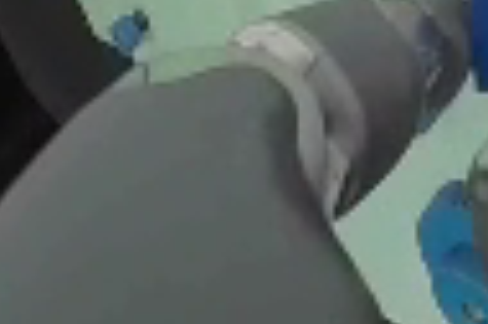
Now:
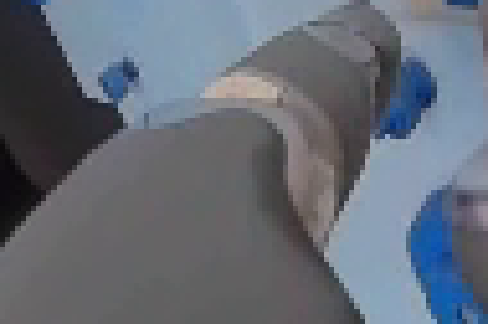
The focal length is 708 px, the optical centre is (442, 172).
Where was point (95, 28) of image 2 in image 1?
out of view
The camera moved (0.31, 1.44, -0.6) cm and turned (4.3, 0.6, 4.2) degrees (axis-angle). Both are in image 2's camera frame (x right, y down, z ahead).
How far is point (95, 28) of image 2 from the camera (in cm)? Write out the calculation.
Match in image 1: out of view, so can't triangulate
Depth by eye ≈ 27.6 cm
